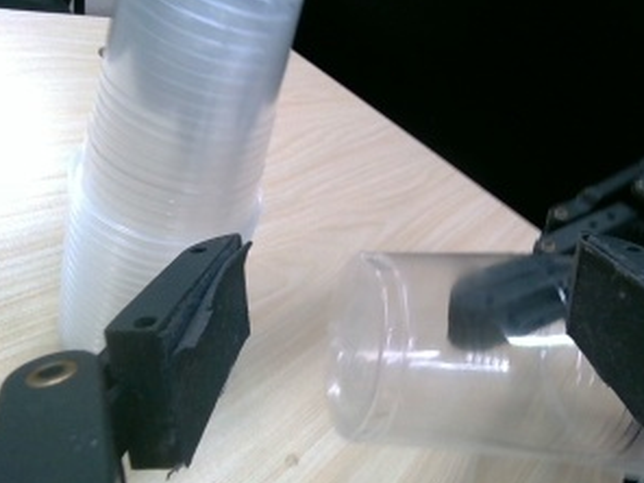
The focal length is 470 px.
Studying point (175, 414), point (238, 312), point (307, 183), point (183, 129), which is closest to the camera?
point (175, 414)

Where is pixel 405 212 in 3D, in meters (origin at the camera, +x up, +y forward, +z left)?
(0.027, 0.425, -0.077)

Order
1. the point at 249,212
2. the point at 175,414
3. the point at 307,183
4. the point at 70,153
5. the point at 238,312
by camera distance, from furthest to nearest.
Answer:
the point at 307,183
the point at 70,153
the point at 249,212
the point at 238,312
the point at 175,414

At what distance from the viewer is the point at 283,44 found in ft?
0.48

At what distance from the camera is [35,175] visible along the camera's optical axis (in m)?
0.29

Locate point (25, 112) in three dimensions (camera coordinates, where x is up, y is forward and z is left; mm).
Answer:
(88, 333, 200)

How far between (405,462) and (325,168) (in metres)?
0.27

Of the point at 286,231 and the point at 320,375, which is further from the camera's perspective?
the point at 286,231

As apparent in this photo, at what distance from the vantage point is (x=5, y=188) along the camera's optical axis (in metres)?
0.28

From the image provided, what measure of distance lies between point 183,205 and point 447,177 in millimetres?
406

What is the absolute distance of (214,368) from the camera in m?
0.08

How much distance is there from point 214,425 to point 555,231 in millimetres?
172

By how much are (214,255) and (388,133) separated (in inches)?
19.18

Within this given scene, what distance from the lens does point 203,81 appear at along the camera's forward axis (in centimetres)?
13.9

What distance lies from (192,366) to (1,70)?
38.4cm

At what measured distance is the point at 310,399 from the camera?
0.25 meters

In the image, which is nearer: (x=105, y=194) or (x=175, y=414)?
(x=175, y=414)

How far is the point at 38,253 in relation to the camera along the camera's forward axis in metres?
0.25

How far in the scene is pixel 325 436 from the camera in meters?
0.23

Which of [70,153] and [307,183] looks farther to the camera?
[307,183]

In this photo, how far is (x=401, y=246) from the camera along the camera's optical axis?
0.38 metres

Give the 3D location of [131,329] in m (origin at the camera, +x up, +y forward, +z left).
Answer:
(-0.012, 0.068, 0.026)

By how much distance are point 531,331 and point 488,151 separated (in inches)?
27.38
